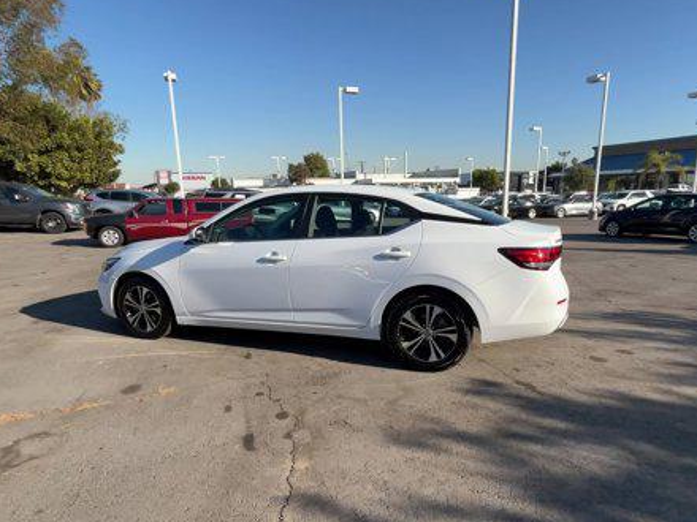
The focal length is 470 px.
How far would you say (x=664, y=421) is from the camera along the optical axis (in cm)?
321

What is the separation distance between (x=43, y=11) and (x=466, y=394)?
32.3 meters

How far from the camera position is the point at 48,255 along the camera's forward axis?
12383mm

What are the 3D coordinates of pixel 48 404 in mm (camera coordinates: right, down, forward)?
(-2369, 1142, 3788)

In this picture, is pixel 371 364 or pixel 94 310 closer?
pixel 371 364

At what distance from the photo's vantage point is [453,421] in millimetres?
3298

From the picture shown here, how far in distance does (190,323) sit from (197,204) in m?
7.89

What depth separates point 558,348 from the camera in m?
4.67

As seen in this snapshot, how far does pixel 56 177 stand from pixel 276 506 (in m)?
35.7

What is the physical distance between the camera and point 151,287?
5088 mm

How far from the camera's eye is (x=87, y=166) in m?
33.2

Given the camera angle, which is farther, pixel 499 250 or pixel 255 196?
pixel 255 196

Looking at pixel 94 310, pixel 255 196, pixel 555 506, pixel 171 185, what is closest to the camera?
pixel 555 506

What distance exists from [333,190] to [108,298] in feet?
9.23

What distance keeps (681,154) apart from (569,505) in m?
83.5

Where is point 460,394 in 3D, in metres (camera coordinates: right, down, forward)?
(0.90, 1.07, 3.70)

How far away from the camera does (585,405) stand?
346 cm

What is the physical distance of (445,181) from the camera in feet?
261

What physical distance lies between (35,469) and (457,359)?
3.13 metres

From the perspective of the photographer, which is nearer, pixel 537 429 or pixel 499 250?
pixel 537 429

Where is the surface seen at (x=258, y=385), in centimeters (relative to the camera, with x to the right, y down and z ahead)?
(-75, 106, 400)

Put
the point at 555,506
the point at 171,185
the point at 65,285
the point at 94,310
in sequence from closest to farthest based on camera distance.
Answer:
the point at 555,506, the point at 94,310, the point at 65,285, the point at 171,185

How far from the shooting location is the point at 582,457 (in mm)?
2803
